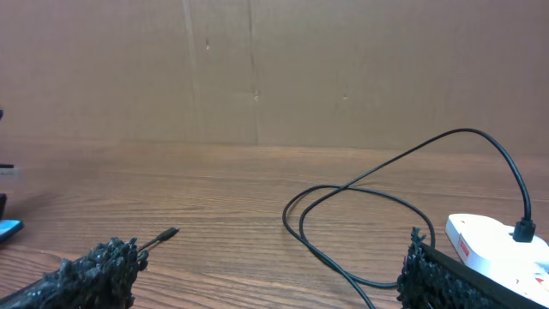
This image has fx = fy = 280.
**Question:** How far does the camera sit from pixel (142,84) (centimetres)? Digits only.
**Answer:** 67

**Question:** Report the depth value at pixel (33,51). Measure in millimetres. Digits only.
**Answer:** 693

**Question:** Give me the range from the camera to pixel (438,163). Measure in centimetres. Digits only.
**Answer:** 54

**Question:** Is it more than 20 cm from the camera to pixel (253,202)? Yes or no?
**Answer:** yes

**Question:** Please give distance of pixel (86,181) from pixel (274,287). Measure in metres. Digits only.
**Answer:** 0.45

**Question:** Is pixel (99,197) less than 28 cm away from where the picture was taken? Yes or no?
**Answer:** no

